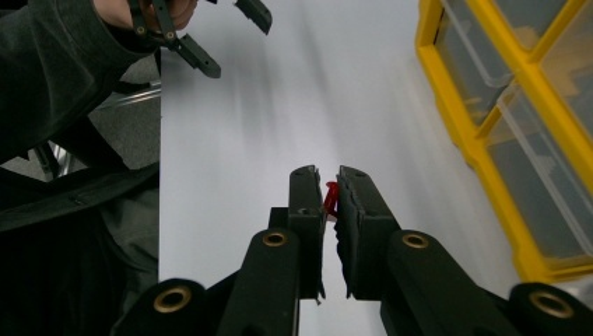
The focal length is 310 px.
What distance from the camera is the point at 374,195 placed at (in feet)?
0.282

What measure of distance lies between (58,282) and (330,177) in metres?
0.337

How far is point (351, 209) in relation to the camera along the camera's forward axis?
8.3cm

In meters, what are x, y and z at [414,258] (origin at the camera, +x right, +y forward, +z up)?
(0.025, 0.064, -0.019)

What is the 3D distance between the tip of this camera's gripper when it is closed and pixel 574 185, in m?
0.161

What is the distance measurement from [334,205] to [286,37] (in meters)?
0.364

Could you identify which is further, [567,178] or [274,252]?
[567,178]

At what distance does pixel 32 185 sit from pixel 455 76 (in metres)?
0.546

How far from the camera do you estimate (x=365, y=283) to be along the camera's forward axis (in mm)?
77

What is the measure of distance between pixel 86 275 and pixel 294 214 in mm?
404

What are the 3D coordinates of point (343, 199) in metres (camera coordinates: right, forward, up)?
(0.014, 0.093, -0.010)

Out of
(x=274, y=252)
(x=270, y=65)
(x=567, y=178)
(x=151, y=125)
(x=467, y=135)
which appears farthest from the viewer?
(x=151, y=125)

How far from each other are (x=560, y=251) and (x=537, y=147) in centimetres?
7.6

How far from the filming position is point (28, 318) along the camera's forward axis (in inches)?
12.53

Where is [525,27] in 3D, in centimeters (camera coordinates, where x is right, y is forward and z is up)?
(14.5, 19.2, 8.9)

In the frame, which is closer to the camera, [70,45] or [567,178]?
[567,178]

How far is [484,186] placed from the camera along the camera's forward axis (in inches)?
10.54

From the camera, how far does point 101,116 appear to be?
1320 millimetres

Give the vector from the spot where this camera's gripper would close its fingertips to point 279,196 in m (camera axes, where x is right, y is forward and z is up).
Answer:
(-0.026, 0.201, -0.023)

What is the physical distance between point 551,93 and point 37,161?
1568 mm

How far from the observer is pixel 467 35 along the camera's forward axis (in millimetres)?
241

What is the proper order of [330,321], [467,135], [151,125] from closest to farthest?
[330,321], [467,135], [151,125]

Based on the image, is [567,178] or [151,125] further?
[151,125]

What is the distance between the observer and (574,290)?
200 millimetres

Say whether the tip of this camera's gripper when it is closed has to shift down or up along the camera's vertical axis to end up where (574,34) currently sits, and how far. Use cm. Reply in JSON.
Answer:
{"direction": "up", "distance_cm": 7.7}

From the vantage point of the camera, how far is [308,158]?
32.7 centimetres

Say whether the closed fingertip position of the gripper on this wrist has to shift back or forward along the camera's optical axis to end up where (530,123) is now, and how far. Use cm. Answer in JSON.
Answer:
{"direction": "forward", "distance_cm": 8.5}
